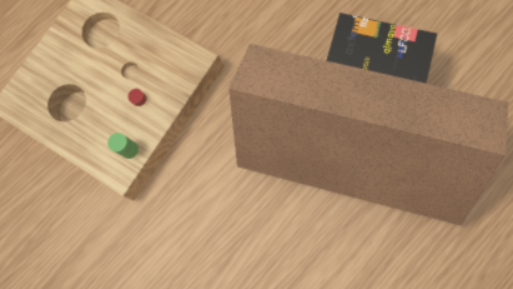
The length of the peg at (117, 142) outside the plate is 2.4 centimeters.
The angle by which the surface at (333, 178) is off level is 68°.
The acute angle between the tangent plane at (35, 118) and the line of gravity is 90°.
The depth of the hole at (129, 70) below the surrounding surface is 0.6 centimeters.
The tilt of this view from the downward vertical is 16°.
